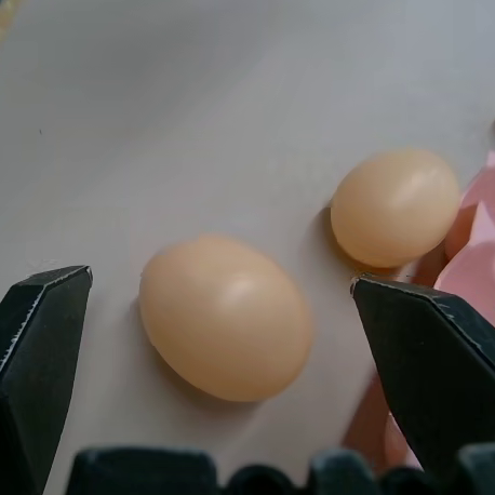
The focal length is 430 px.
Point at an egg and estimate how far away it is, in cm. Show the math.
Location: (226, 318)
Endpoints: (161, 252), (291, 382)
Apparent span = sqrt((291 - 161)^2 + (382 - 252)^2) = 184 px
Real span ≈ 4.6 cm
Distance from the camera = focal length * real span / apparent span = 430 * 4.6 / 184 = 10.7 cm
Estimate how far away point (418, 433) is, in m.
0.074
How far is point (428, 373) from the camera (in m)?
0.072
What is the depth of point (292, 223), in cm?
15.4
